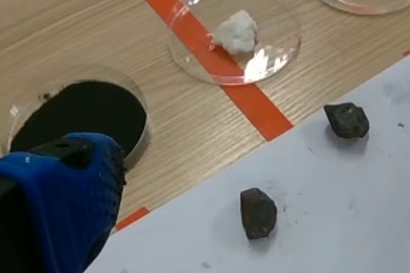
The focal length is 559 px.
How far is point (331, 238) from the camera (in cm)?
30.8
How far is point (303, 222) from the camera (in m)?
0.312
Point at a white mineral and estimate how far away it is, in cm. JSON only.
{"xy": [236, 33], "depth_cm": 36.9}
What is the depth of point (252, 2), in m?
0.405
